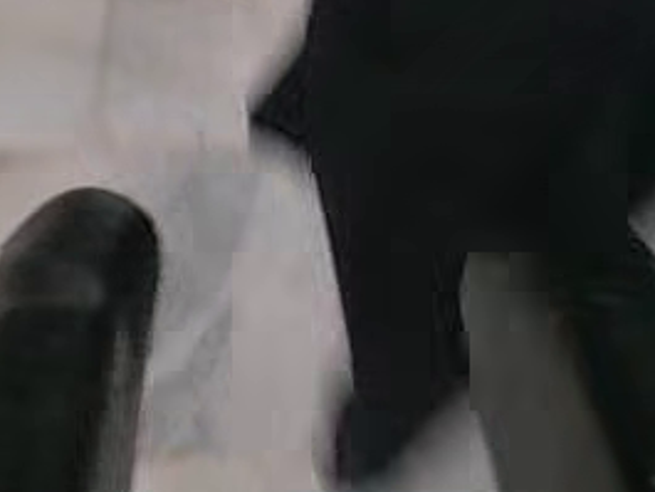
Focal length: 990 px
(1) How far away from the viewer does the spot at pixel (231, 292) sit? Measure in cm. Roughly is fine. Reply in plain English.
Solution: From the lens, the spot at pixel (231, 292) is about 75 cm away.
(2) What's the distance between the spot at pixel (80, 90) and the spot at pixel (238, 23)? Measure in cm. Roughly is fine. Reply in plain English.
Solution: The actual distance between the spot at pixel (80, 90) and the spot at pixel (238, 23) is close to 14 cm.
(3) Tell me how far into the scene the spot at pixel (80, 90) sits, measured from the camera. Measure in cm. Roughly is fine. Reply in plain English.
Solution: The spot at pixel (80, 90) appears at a camera distance of 79 cm.
(4) Can you tell if the spot at pixel (238, 23) is more than 30 cm away from the camera? (yes/no)
Solution: Yes.
